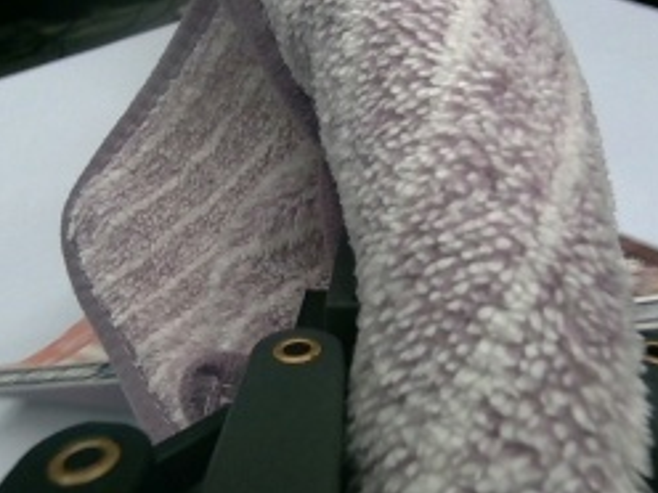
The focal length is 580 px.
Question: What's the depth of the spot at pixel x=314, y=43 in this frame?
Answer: 3.8 inches

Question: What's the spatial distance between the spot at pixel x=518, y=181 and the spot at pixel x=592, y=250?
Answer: 0.5 inches

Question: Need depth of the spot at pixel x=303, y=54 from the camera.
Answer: 3.9 inches

